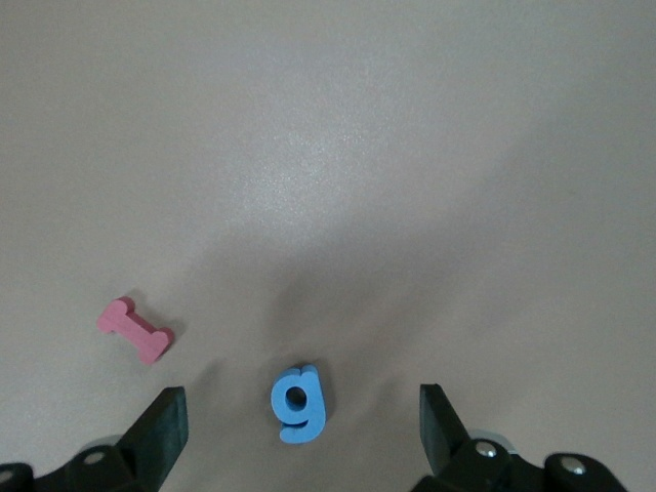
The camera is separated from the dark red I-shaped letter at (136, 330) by 0.18 metres.
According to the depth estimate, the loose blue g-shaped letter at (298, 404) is 0.19 metres from the camera.
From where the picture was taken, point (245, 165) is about 0.18 metres away.
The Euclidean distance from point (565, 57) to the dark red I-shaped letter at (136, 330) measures 0.24 metres.
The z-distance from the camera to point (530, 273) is 0.19 metres.
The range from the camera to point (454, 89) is 0.19 metres.
